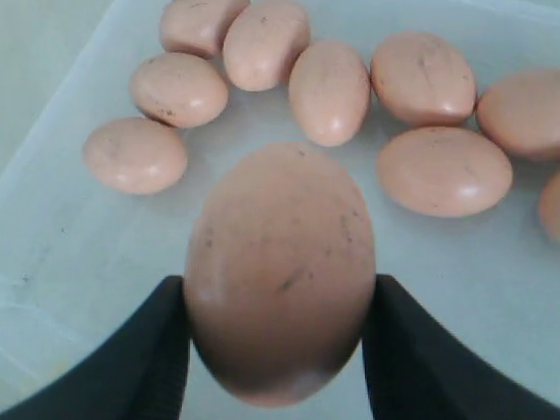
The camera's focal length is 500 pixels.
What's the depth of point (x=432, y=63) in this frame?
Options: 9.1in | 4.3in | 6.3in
9.1in
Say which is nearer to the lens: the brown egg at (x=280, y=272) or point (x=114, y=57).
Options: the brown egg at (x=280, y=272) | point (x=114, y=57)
the brown egg at (x=280, y=272)
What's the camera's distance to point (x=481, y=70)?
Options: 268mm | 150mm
268mm
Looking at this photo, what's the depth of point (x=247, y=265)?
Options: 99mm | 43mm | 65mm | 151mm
99mm
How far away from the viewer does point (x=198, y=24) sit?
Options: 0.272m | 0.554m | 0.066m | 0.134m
0.272m
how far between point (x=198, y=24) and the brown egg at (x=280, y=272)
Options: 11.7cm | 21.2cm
21.2cm
